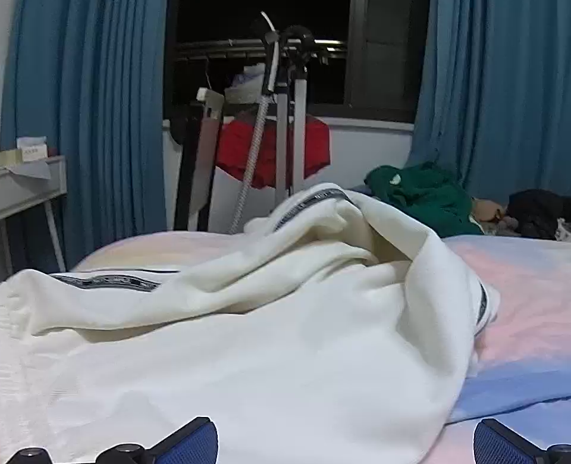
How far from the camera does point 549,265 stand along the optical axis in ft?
2.363

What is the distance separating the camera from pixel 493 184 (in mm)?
1805

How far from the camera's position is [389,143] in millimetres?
1918

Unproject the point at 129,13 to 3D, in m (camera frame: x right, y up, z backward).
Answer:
(-0.772, 1.086, -1.873)

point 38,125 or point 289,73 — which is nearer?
point 289,73

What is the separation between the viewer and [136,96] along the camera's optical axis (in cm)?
185.5

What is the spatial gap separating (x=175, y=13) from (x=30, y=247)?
133.8 centimetres

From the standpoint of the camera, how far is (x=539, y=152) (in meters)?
1.757

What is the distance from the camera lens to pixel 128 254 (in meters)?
0.675

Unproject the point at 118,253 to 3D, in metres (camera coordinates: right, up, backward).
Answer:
(-0.273, -0.025, -0.684)

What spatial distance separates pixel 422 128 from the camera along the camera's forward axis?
1799 mm

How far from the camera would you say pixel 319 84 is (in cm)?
210.3

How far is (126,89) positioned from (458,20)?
1.471 m

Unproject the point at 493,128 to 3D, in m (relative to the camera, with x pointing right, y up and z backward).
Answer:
(0.883, 0.490, -1.748)

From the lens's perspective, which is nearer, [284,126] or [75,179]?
[284,126]

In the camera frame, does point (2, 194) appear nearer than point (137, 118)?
Yes

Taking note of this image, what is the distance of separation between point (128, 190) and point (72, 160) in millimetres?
333

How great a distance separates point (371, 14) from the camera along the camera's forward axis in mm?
1965

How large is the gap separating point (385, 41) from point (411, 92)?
290mm

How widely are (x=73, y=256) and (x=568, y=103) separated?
241.1 centimetres

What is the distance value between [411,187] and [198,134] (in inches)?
31.64
